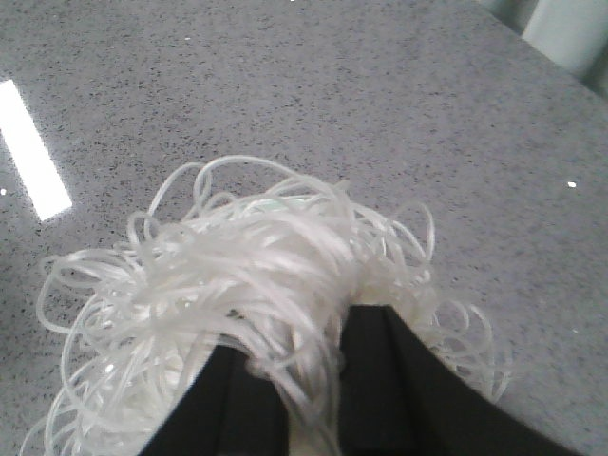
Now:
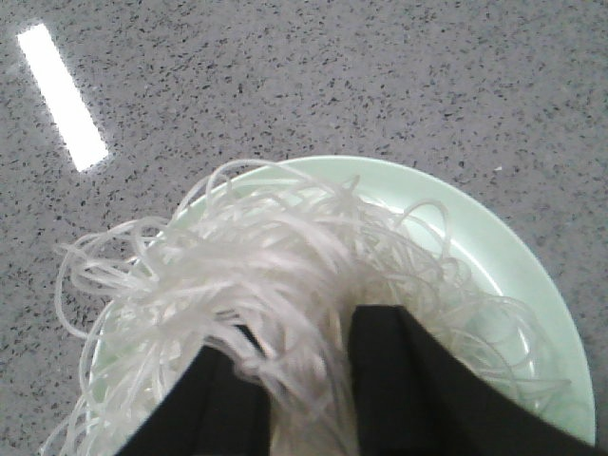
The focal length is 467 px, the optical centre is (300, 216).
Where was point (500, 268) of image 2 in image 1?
hidden
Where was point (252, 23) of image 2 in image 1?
[228, 121]
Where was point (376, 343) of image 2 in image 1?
on the gripper
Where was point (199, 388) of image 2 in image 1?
on the gripper
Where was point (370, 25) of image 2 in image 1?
[296, 125]
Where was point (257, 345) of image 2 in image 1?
moved
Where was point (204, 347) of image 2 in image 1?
on the gripper
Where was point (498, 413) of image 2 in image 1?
on the gripper
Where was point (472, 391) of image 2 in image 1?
on the gripper
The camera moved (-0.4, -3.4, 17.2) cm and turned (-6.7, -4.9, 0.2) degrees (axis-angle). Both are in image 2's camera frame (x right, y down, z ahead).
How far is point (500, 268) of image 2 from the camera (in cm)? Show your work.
In image 1: hidden, so can't triangulate
Depth by eye: about 19.0 cm
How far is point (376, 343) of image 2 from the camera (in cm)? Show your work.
In image 1: it moves with the camera, so can't triangulate
Depth by eye: about 9.4 cm
